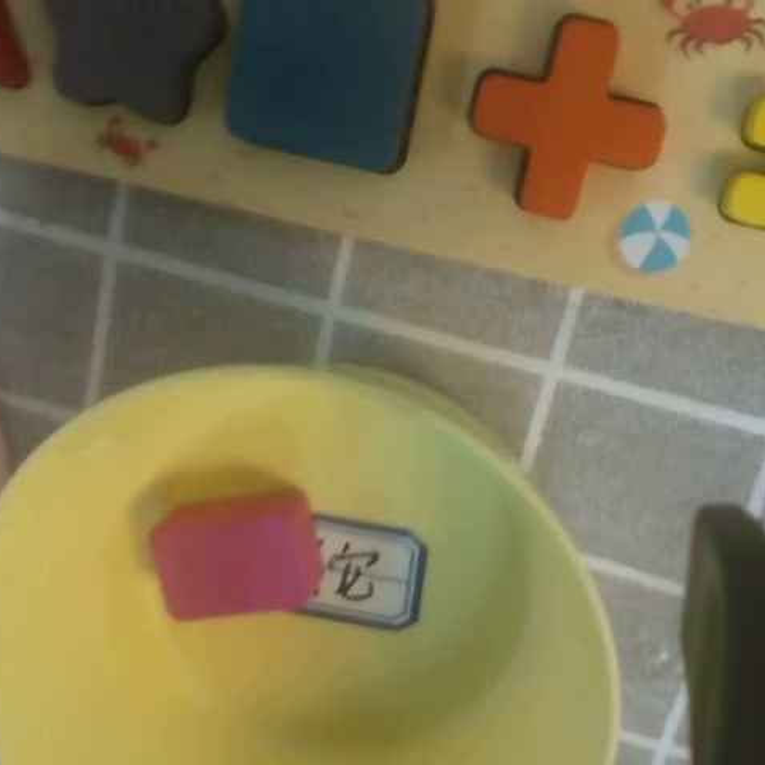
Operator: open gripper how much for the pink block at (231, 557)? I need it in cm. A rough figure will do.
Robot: 3 cm.
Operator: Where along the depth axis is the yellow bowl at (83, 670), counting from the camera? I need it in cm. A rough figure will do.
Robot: 20 cm.
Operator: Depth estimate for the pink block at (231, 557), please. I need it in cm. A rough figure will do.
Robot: 21 cm.
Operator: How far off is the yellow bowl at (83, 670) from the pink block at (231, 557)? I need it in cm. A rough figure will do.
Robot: 4 cm.
